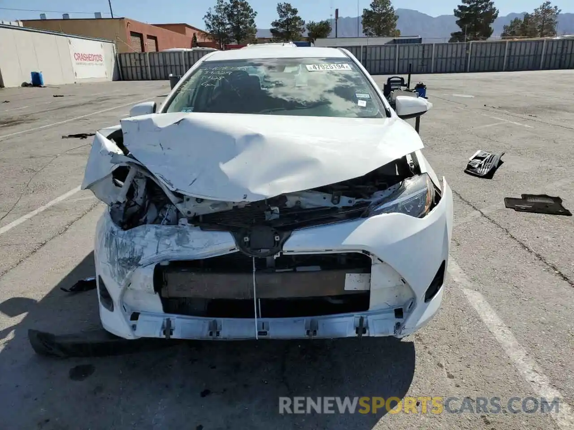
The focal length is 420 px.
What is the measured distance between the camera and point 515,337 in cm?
257

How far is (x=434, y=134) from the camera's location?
9.00 meters

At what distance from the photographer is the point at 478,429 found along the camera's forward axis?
196 centimetres

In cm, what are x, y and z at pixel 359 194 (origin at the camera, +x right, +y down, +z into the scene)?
(39, -11, 224)

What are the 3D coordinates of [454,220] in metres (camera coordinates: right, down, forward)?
(1.76, 0.06, 4.38)

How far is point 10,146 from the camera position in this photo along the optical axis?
8523 millimetres

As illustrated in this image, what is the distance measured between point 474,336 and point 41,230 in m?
4.17

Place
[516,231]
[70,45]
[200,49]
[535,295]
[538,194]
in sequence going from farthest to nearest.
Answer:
[200,49] > [70,45] > [538,194] > [516,231] > [535,295]

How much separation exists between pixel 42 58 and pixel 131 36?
16.1 metres

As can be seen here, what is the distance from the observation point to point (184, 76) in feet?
12.4

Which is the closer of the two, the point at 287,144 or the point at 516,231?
the point at 287,144

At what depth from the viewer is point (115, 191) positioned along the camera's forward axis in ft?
7.66

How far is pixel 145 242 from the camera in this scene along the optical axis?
2.02 m

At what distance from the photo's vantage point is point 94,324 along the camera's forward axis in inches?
108

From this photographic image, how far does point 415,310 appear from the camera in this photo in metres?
2.07

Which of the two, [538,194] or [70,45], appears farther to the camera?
[70,45]

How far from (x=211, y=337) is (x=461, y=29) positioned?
7762cm

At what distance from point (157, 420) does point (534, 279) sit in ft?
9.32

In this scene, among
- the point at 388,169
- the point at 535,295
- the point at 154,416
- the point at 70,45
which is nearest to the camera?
the point at 154,416

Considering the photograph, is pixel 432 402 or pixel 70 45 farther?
pixel 70 45

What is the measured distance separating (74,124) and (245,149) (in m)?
10.7

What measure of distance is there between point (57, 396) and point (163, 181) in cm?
127

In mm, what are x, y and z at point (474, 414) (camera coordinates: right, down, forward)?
(916, 979, 2039)
